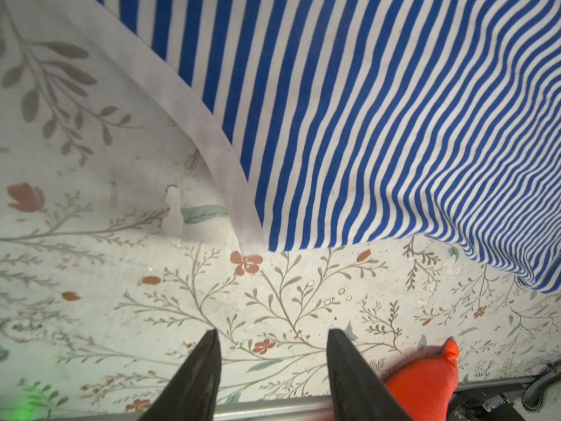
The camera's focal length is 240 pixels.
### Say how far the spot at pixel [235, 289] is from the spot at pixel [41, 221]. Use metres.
~0.094 metres

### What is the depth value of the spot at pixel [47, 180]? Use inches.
Its depth is about 3.5 inches.

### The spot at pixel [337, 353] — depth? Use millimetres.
79 millimetres or so.

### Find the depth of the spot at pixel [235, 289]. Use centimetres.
Close to 14.3 centimetres.

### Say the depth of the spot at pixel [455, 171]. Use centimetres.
15.3 centimetres.

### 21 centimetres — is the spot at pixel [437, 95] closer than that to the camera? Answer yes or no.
Yes.

